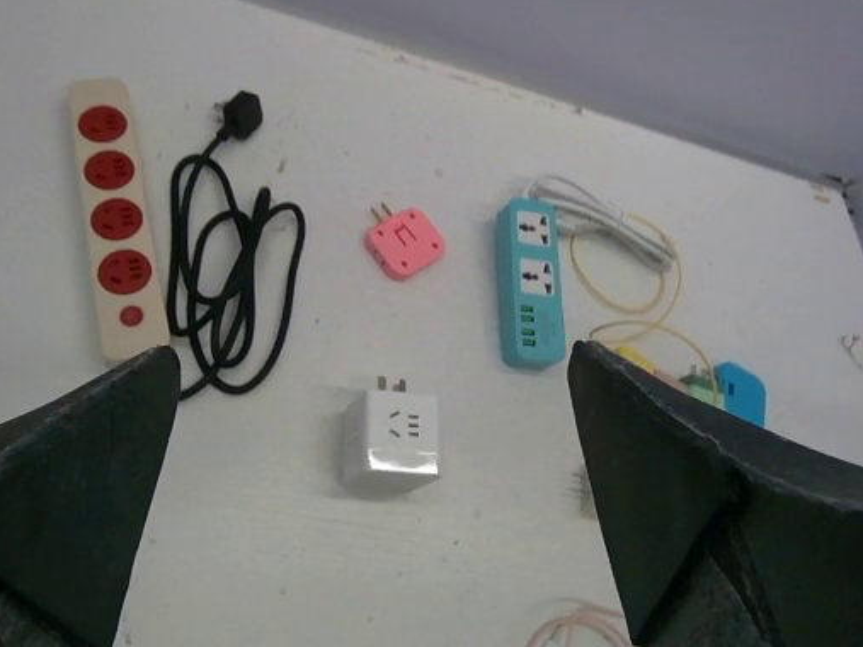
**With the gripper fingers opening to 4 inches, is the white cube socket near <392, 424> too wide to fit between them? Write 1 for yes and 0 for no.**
0

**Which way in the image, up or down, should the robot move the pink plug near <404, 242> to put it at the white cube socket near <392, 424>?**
Down.

